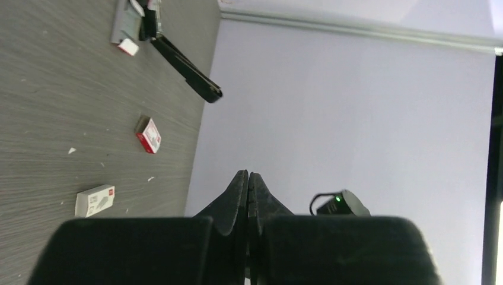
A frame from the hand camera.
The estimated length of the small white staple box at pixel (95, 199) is 2.1 inches.
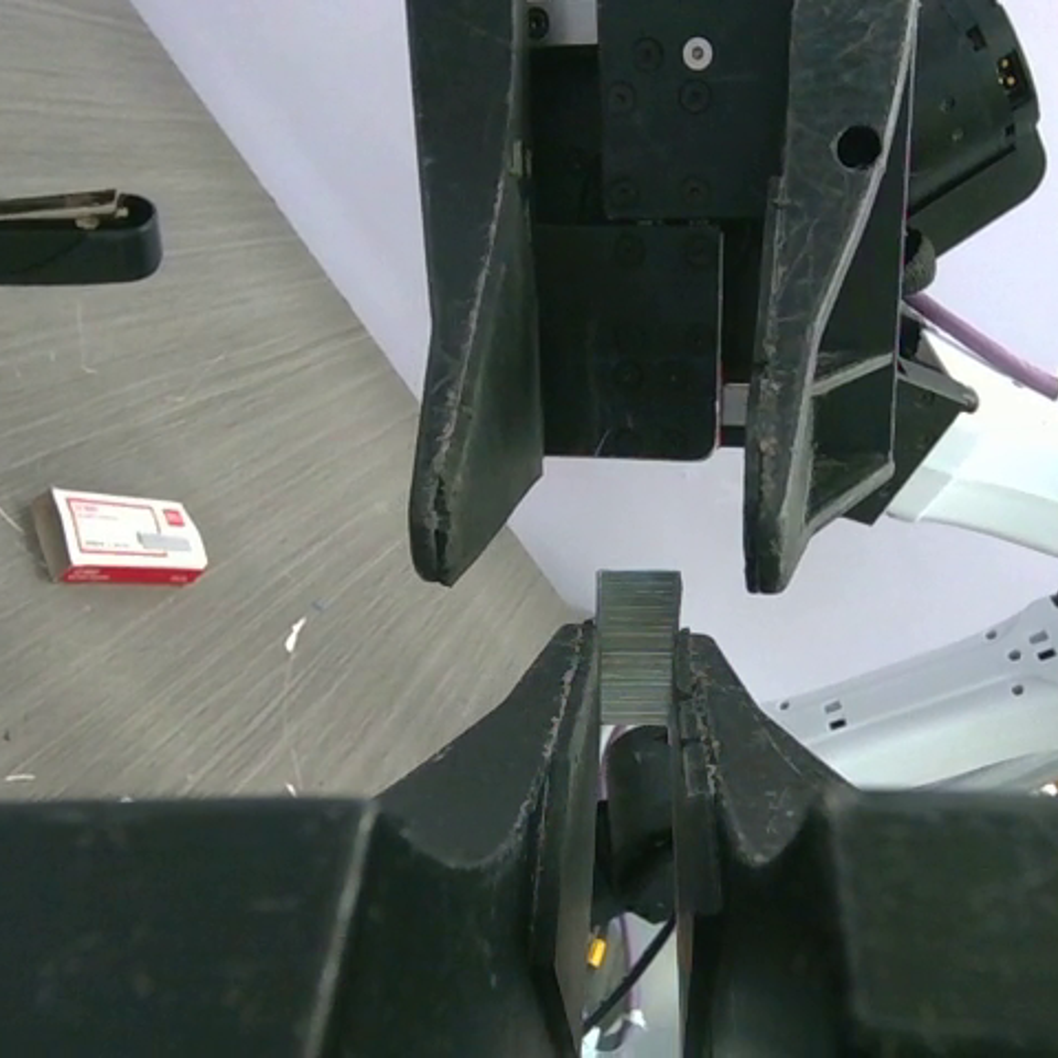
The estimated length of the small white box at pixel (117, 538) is 2.7 inches.
